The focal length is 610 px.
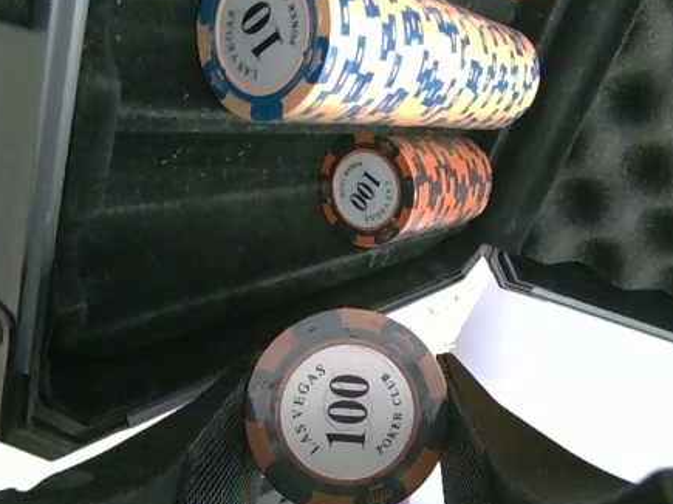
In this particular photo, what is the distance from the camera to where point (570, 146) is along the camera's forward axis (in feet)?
0.824

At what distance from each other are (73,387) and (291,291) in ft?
0.245

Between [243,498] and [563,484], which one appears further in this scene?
[243,498]

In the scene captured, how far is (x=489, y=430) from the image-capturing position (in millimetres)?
91

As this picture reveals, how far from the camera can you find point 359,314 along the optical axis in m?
0.118

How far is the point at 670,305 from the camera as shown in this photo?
0.298 meters

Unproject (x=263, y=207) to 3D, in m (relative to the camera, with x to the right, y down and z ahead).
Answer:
(-0.023, -0.014, 0.197)

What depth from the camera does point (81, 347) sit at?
0.427ft

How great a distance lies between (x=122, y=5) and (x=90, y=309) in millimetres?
64

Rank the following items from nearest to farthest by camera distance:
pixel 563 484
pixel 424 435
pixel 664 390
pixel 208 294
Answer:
pixel 563 484 < pixel 424 435 < pixel 208 294 < pixel 664 390

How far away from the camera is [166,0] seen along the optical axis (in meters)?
0.136

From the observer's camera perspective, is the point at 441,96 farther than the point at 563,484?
Yes

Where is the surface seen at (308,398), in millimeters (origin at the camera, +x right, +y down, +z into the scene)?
(-5, 28, 113)

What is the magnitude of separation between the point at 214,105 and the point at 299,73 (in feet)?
0.077

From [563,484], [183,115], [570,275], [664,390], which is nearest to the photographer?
[563,484]

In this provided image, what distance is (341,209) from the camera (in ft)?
0.715

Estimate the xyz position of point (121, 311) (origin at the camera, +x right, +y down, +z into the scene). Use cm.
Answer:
(-4.9, 1.4, 14.0)

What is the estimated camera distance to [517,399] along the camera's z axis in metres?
0.539

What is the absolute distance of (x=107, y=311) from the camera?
0.138m

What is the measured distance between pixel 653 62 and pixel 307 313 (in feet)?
0.629

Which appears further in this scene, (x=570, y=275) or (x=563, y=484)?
(x=570, y=275)

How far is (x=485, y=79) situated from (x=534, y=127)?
0.064 metres

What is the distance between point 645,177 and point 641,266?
4.6 centimetres
